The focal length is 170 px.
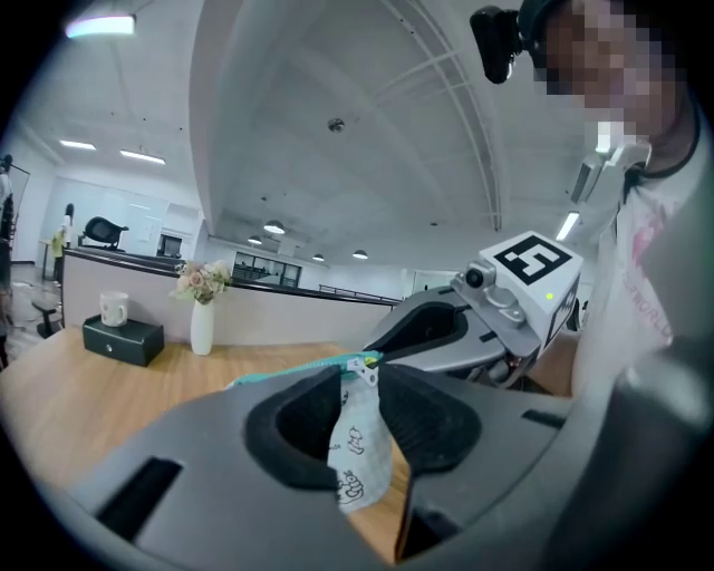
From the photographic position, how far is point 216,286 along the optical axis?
419 millimetres

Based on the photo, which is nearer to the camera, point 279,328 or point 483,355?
point 483,355

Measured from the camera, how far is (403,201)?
3760 millimetres

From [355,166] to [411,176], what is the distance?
1127 mm

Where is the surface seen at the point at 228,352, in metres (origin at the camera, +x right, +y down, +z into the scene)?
(-0.462, 0.256, 0.487)

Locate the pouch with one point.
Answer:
(362,446)

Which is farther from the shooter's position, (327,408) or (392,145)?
(392,145)

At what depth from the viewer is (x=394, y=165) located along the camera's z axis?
276.4cm

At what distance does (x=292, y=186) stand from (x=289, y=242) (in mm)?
2650

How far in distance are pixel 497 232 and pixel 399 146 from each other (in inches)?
134.54

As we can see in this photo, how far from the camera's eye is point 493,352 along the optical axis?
95 millimetres

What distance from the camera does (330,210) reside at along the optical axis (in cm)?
454.2

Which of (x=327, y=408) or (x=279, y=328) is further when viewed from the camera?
(x=279, y=328)

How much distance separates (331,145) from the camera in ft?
8.105

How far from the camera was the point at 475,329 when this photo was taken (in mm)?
113

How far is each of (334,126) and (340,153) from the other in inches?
49.15

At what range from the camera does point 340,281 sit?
6.241 m

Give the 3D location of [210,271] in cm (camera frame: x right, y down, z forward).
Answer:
(-42.5, -2.9, 39.4)
